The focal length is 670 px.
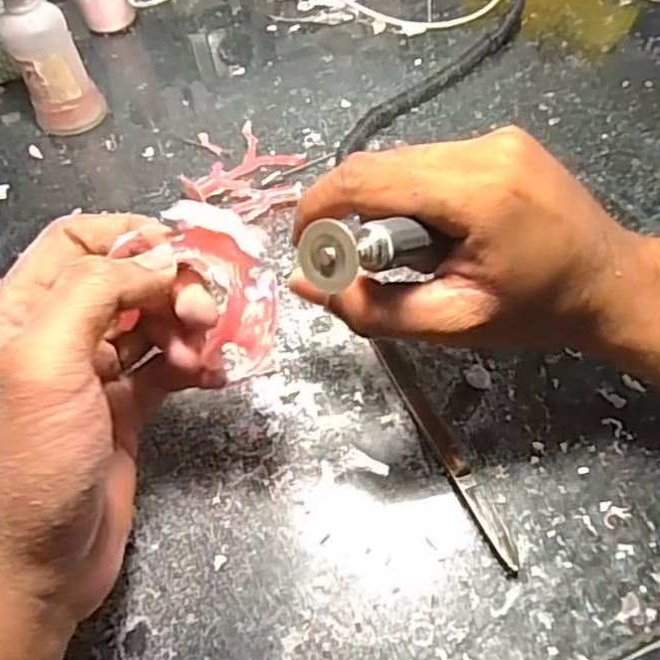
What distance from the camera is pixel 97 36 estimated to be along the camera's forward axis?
51.2cm

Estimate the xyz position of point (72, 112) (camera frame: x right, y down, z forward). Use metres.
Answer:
(-0.162, -0.140, 0.435)

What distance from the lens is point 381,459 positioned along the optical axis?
296mm

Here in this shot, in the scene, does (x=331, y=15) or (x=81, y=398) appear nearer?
(x=81, y=398)

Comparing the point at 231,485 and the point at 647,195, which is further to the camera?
the point at 647,195

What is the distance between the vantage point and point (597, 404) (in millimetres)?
300

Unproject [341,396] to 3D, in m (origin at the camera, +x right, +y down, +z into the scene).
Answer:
(0.006, 0.031, 0.314)

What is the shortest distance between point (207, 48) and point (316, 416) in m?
0.313

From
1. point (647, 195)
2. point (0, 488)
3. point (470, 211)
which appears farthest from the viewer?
point (647, 195)

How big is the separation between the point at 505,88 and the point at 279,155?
160 millimetres

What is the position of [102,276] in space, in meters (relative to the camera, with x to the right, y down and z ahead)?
(-0.070, -0.017, 0.213)

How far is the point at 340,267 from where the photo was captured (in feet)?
0.644

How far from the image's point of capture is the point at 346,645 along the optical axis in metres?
0.255

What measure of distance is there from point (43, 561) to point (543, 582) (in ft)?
0.585

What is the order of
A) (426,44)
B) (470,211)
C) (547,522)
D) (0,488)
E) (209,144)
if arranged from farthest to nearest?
(426,44) > (209,144) > (547,522) > (470,211) > (0,488)

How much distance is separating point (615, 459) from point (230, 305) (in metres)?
0.177

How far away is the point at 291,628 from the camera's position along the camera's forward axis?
0.260 meters

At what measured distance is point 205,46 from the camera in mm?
489

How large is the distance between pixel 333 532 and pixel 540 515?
0.086 meters

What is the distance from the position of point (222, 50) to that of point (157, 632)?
0.386 metres

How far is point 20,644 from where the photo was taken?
19.7 cm

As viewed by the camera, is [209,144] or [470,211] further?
[209,144]

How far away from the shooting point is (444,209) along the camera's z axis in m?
0.220
